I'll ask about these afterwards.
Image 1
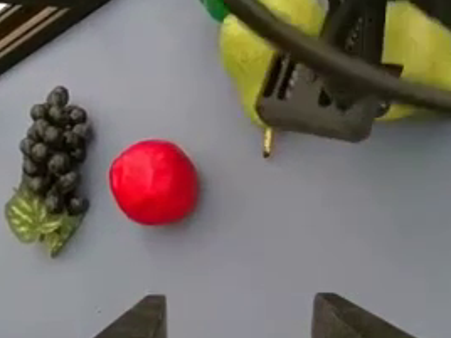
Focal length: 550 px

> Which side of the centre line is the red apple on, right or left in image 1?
left
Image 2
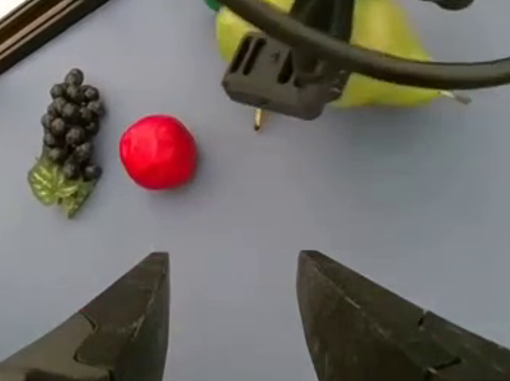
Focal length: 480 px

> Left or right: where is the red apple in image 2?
left
